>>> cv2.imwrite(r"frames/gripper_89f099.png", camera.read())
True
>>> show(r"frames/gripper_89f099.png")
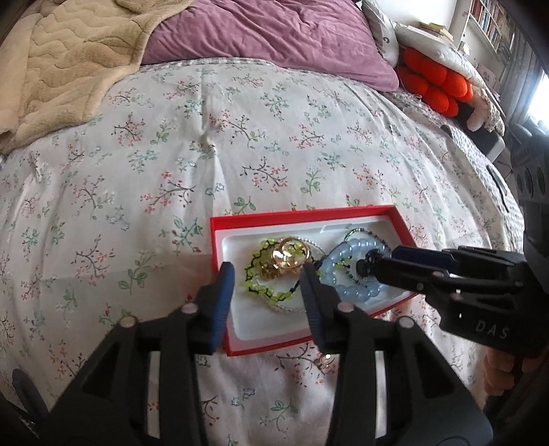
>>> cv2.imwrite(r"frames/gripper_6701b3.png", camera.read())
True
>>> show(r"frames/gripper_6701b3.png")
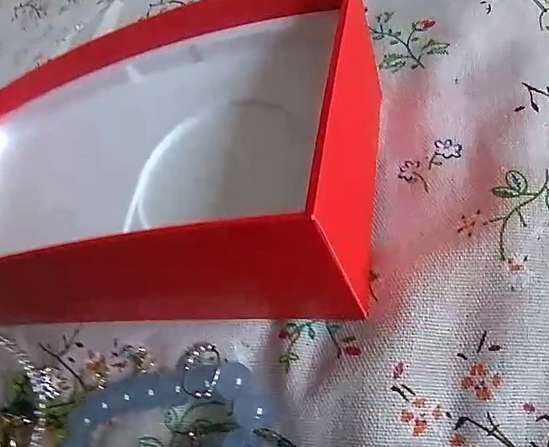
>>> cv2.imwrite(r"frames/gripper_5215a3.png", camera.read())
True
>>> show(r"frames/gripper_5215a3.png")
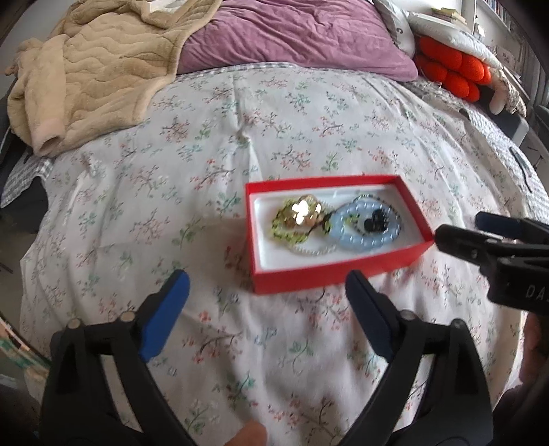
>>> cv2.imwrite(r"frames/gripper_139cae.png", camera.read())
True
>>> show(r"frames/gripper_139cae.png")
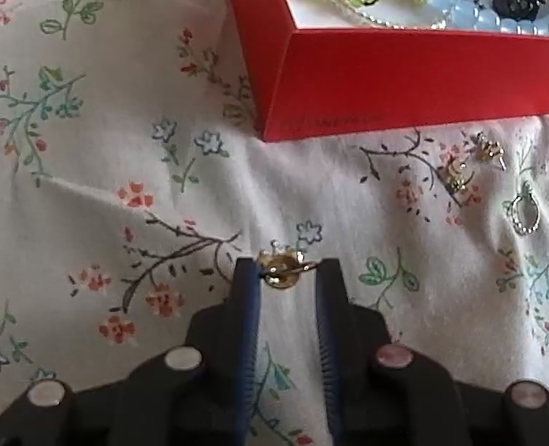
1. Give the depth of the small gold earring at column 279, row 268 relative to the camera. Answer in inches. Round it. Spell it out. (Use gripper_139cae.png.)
Five inches.
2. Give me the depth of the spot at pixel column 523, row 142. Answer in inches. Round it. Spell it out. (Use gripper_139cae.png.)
Seven inches.
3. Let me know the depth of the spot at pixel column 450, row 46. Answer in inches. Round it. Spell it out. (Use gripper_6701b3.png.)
Seven inches.
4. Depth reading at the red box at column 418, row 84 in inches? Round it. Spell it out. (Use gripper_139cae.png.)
Six inches.
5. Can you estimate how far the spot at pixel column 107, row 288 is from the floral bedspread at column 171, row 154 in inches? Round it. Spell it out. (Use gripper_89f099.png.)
Seven inches.
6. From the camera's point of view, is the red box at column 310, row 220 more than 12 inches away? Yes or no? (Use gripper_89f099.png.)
No.
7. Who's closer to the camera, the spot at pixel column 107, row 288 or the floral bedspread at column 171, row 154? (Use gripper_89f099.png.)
The spot at pixel column 107, row 288.
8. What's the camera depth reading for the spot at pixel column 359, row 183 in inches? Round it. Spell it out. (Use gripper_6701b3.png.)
Five inches.
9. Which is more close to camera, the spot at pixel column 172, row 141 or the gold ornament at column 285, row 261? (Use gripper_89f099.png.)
The gold ornament at column 285, row 261.
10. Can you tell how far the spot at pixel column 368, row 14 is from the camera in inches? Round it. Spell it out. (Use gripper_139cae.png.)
Six inches.
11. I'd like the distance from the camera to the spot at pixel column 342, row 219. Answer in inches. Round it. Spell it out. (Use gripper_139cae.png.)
Six inches.
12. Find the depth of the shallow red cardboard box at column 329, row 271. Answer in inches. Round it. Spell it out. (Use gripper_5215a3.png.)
Six inches.
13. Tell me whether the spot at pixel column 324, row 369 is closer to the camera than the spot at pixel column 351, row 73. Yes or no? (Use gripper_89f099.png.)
Yes.
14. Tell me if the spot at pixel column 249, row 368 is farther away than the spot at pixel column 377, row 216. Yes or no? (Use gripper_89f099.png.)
No.
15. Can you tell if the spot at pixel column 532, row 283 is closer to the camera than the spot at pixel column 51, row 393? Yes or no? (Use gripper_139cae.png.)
No.
